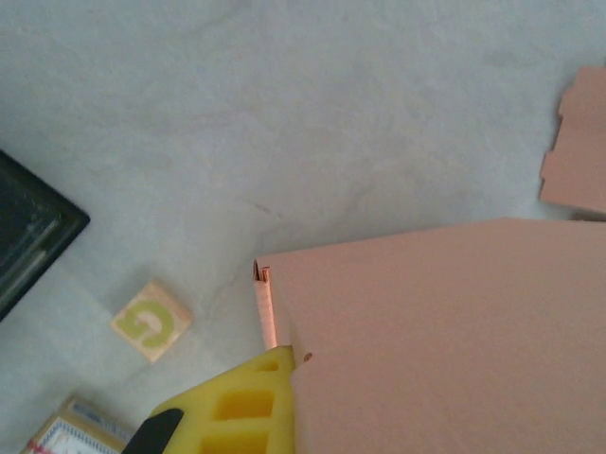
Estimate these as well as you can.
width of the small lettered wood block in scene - 3.0 centimetres
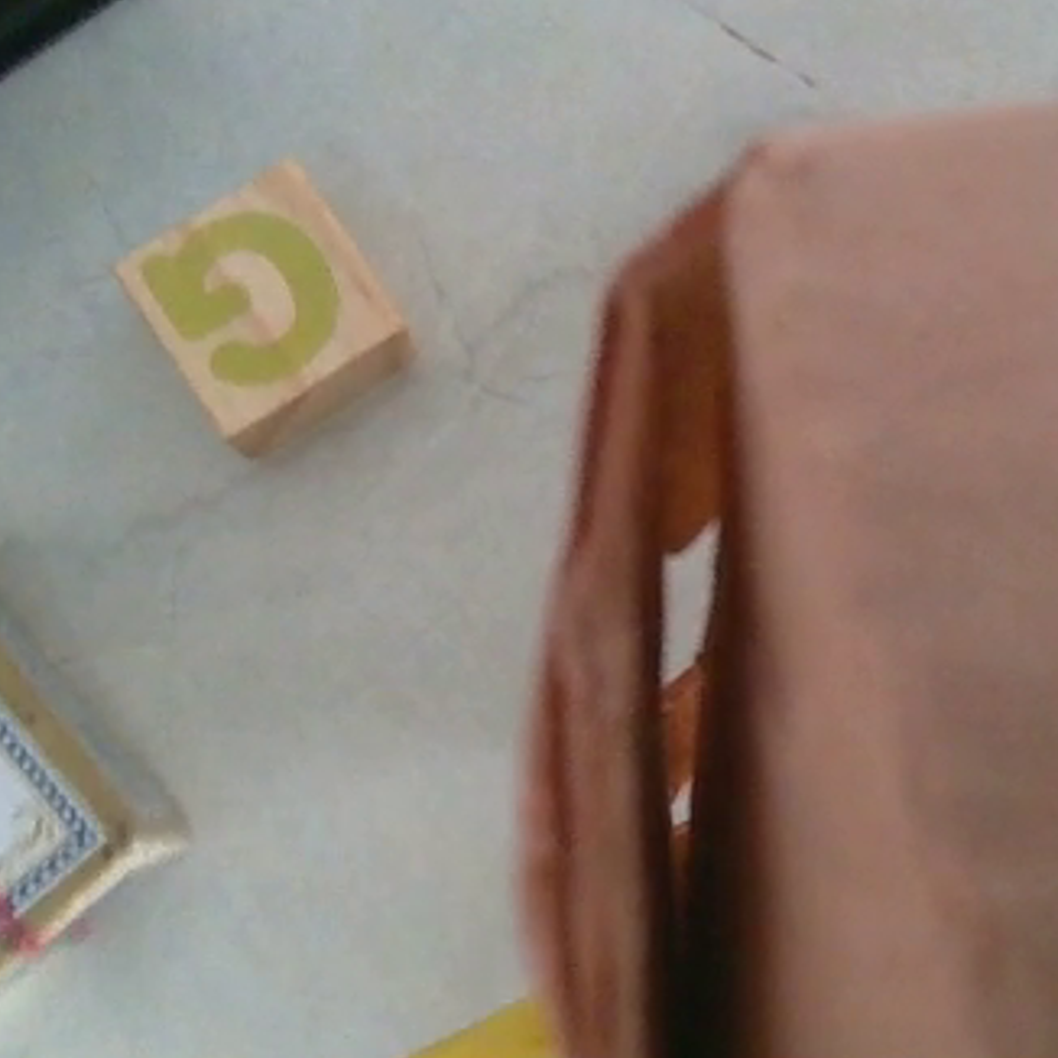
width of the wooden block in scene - 2.9 centimetres
